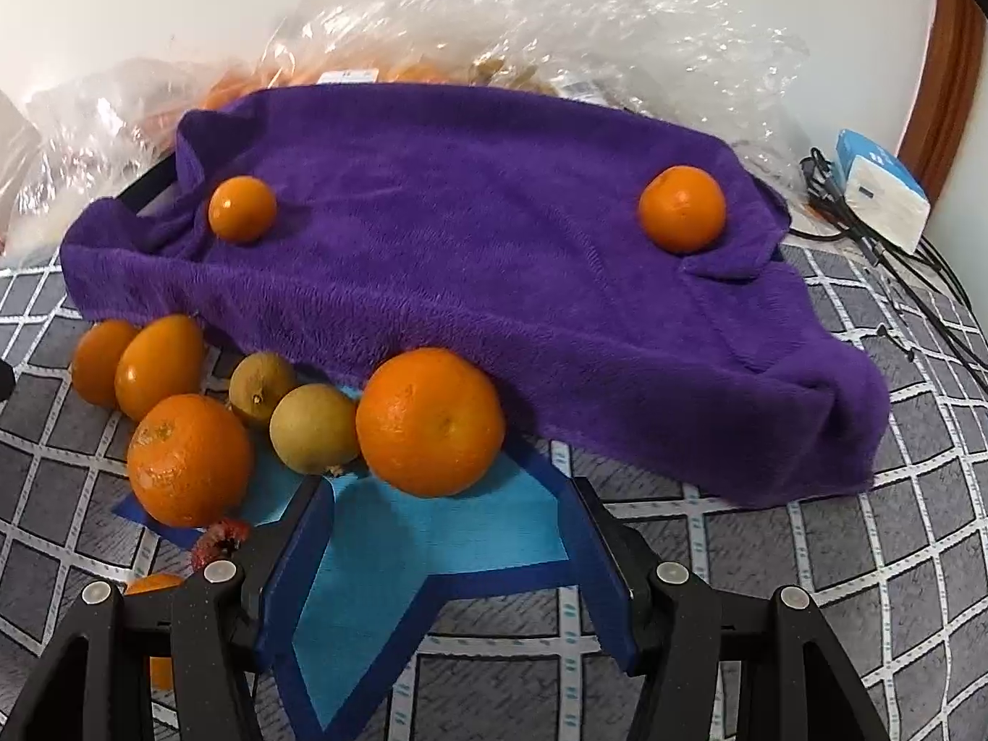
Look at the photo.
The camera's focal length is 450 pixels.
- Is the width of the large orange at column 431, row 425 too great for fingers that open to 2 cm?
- Yes.
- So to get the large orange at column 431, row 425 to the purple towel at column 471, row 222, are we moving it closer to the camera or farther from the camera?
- Farther.
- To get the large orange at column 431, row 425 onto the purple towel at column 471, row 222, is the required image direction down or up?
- Up.
